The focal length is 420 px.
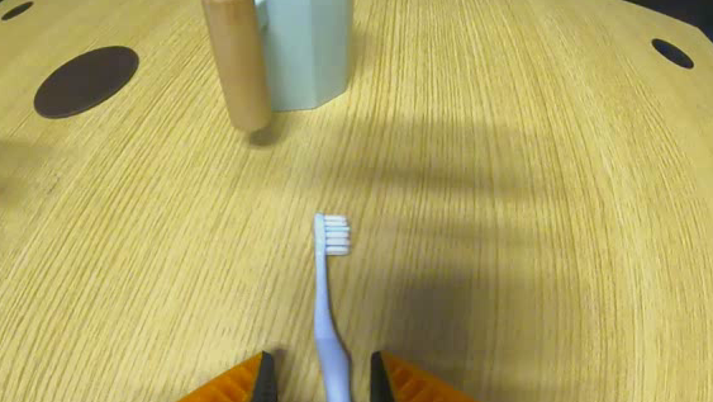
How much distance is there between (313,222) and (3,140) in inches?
9.85

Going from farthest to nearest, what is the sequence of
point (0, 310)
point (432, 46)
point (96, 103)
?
point (432, 46) > point (96, 103) > point (0, 310)

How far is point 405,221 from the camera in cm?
19.1

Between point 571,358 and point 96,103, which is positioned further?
point 96,103

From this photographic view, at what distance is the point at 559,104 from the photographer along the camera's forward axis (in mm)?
251

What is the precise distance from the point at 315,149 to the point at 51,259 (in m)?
0.160

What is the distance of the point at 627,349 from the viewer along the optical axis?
0.152m

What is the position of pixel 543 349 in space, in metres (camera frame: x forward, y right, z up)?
(0.154, 0.084, -0.074)

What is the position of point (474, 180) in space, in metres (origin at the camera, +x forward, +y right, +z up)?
(0.208, 0.062, 0.012)

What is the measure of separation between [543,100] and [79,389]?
328mm

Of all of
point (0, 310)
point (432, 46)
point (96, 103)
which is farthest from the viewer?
point (432, 46)

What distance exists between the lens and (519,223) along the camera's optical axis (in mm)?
193

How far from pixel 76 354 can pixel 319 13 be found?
0.216 metres

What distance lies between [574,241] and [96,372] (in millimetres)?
237

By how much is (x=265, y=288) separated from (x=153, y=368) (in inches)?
2.50

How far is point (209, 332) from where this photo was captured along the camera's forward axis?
0.153 metres

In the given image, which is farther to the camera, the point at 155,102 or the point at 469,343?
the point at 155,102

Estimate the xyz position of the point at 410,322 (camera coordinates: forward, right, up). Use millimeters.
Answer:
(162, 24, -57)

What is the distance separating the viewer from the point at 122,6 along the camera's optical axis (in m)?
0.329

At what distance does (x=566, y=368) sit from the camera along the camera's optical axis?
148 millimetres

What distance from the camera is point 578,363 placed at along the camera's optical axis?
0.149 m

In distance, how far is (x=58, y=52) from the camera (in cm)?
28.0

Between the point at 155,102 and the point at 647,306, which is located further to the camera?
the point at 155,102
